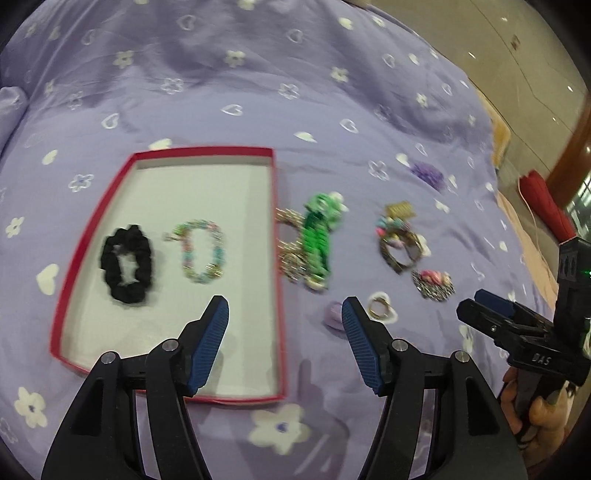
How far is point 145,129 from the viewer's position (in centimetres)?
30.0

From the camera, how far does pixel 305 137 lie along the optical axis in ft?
1.18

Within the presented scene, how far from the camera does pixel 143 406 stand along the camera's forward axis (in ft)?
0.37

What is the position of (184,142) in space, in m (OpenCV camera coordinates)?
(-0.160, -0.159, 0.313)

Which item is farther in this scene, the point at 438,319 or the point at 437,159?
the point at 437,159

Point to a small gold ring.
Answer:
(380, 308)

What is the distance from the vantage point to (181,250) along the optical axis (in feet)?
0.69

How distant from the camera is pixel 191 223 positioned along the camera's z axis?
8.98 inches

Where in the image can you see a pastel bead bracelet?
(202, 250)

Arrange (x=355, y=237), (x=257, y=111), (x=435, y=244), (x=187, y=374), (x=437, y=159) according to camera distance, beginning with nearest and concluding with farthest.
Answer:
1. (x=187, y=374)
2. (x=355, y=237)
3. (x=435, y=244)
4. (x=257, y=111)
5. (x=437, y=159)

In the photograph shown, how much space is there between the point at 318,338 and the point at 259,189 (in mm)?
182

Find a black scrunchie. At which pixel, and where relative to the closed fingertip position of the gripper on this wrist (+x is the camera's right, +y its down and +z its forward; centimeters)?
[126, 264], offset (-15.8, -1.3, 5.7)

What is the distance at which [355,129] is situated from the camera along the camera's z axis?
1.408 feet

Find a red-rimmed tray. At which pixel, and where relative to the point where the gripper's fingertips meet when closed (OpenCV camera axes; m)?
(271, 204), offset (-0.015, -0.077, 0.121)

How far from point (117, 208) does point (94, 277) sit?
3.80 inches

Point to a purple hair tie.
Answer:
(334,314)

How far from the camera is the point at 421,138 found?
501 millimetres

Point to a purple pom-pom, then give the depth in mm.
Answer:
(428, 173), 383 mm

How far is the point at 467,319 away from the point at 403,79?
22.88 inches

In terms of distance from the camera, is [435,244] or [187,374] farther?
[435,244]

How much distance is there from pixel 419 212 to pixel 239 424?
1.219 ft

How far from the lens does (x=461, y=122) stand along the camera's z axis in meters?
0.47

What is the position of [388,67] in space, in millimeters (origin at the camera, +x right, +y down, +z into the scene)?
(255, -435, 395)
